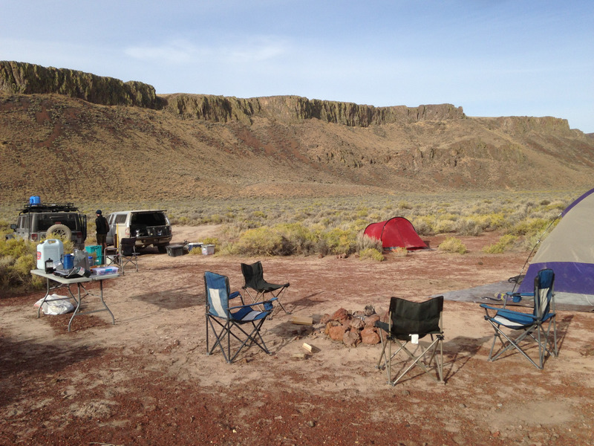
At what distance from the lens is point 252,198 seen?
5691cm

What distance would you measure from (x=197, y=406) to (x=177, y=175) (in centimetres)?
5965

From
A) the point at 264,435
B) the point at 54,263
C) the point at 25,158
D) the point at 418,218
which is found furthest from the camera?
the point at 25,158

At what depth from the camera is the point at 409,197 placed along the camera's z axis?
187ft

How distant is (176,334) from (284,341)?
161 centimetres

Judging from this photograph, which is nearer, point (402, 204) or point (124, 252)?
point (124, 252)

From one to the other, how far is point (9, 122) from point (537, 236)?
2609 inches

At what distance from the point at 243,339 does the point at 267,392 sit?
1714mm

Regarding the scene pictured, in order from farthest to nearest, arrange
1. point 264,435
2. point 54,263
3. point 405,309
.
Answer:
1. point 54,263
2. point 405,309
3. point 264,435

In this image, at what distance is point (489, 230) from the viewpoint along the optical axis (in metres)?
18.5

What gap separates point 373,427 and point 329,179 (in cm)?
7667

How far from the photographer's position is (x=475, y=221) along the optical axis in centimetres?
1825

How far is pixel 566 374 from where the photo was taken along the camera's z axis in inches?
183

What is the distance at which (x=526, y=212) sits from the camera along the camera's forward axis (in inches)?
869

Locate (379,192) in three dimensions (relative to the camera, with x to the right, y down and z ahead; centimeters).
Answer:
(1371, -515, 7094)

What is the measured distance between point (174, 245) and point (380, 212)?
560 inches

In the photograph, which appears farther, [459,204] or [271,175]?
[271,175]

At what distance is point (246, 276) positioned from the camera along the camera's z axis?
7.18 meters

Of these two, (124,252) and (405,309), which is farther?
(124,252)

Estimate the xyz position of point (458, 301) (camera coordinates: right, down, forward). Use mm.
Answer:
(2897, 1405, 7613)

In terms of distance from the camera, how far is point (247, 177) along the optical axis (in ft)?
232

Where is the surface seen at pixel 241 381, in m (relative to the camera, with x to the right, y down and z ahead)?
(-0.60, 1.73, 4.62)

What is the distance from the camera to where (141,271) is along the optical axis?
11289mm
